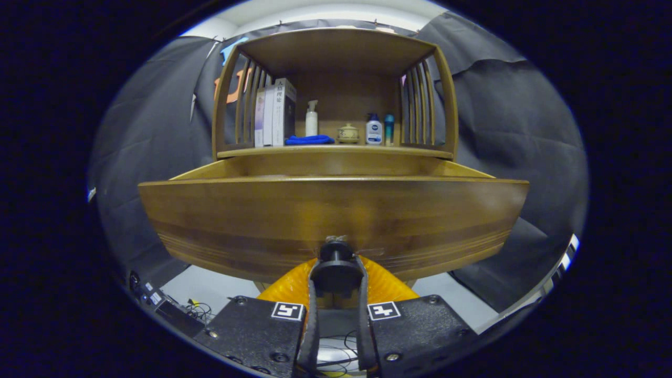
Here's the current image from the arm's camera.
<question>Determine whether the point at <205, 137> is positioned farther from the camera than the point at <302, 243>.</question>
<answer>yes</answer>
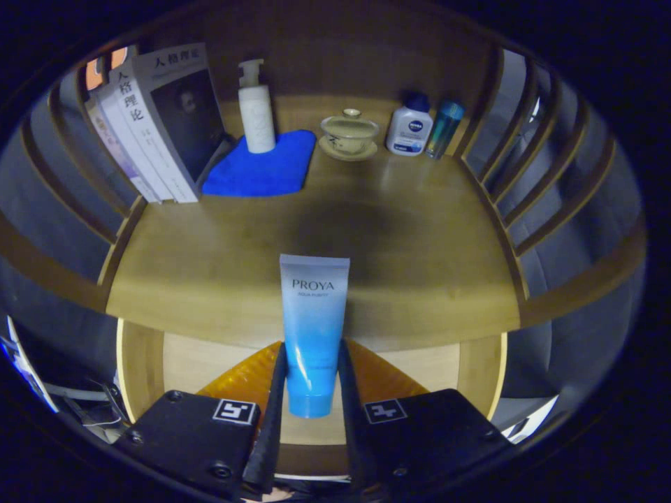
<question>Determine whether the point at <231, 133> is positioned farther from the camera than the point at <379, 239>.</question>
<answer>yes</answer>
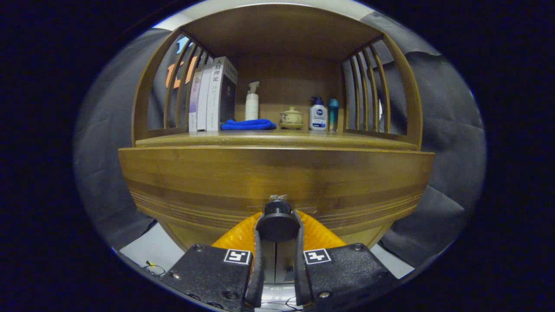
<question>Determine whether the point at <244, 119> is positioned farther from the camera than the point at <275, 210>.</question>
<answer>yes</answer>
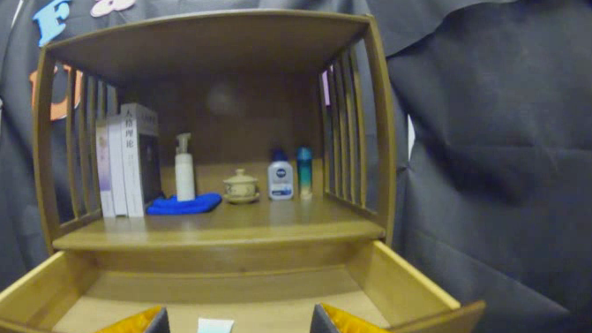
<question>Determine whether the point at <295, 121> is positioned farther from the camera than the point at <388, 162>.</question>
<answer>yes</answer>
